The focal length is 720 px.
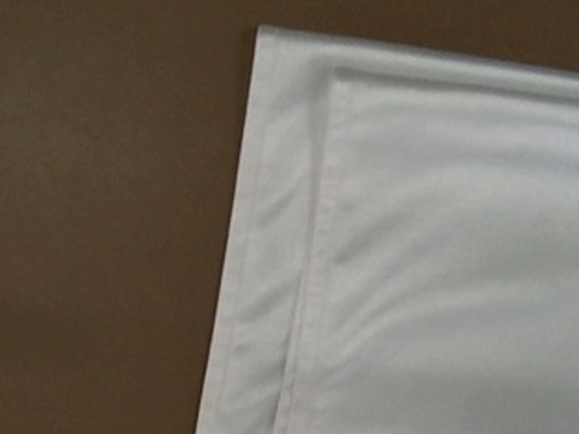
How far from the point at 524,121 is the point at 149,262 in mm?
211

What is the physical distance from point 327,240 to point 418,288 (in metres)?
0.056

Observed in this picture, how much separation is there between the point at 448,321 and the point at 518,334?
0.040m

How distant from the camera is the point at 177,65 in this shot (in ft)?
1.261

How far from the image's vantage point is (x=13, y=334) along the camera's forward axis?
38.7 cm

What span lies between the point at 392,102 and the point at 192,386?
0.186 metres

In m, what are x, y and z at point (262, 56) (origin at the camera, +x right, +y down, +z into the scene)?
(-0.014, -0.082, 0.382)

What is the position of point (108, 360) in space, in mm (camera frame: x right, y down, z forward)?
(-100, 79, 389)

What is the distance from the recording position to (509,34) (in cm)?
38.7

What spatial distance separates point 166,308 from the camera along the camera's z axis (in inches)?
15.29

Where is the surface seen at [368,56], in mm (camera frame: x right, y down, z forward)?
(41, -82, 383)

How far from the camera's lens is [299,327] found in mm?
388

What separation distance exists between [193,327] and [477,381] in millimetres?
159

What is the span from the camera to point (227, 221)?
1.270 ft

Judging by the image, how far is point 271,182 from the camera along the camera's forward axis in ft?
1.263

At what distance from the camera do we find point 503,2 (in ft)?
1.266

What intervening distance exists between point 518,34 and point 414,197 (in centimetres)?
9.9

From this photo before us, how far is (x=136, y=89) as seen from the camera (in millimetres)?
384
